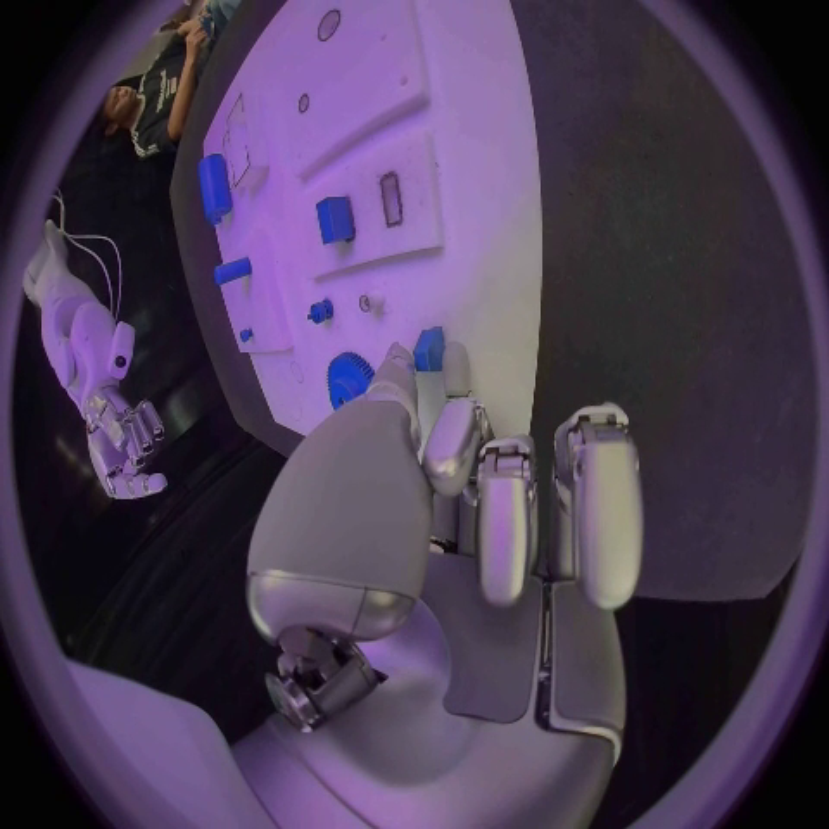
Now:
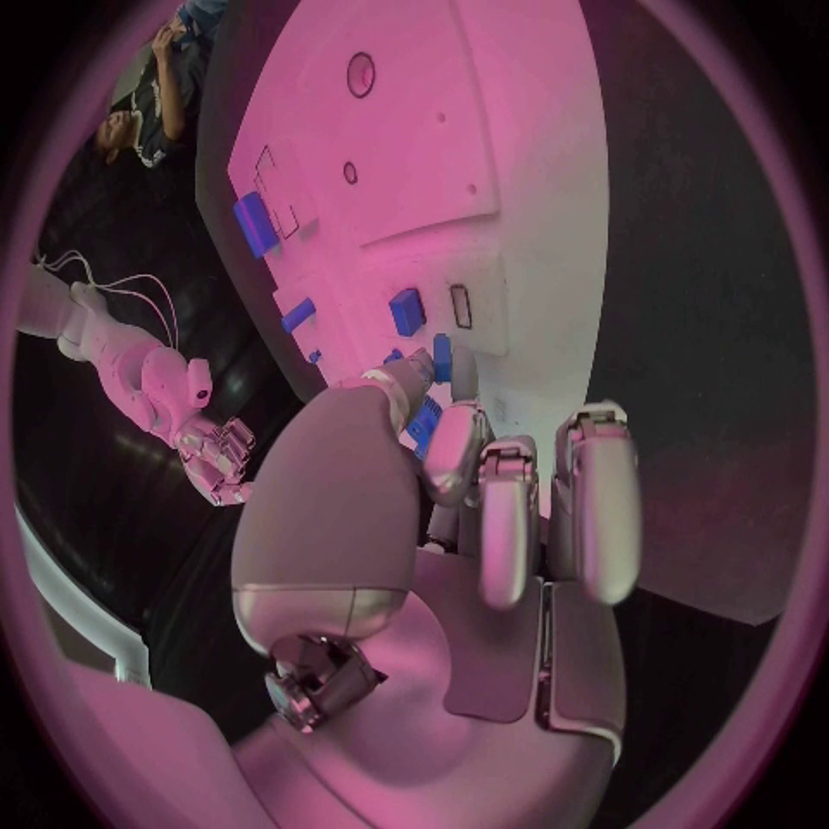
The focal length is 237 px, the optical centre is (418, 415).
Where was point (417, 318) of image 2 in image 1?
[345, 227]
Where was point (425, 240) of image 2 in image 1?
[360, 145]
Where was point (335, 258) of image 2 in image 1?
[277, 201]
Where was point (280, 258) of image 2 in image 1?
[230, 227]
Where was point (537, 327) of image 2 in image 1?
[476, 202]
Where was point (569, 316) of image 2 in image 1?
[509, 181]
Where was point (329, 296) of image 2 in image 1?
[266, 253]
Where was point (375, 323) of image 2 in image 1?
[306, 267]
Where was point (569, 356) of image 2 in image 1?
[517, 230]
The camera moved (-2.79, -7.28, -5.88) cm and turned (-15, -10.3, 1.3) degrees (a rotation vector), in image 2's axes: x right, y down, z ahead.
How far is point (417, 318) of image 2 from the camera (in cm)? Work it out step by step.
Same point in image 1: (345, 227)
Lens distortion: too large to triangulate
Depth by eye ≈ 16.2 cm
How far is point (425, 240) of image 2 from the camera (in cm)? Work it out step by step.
Same point in image 1: (360, 145)
Lens distortion: too large to triangulate
Depth by eye ≈ 13.5 cm
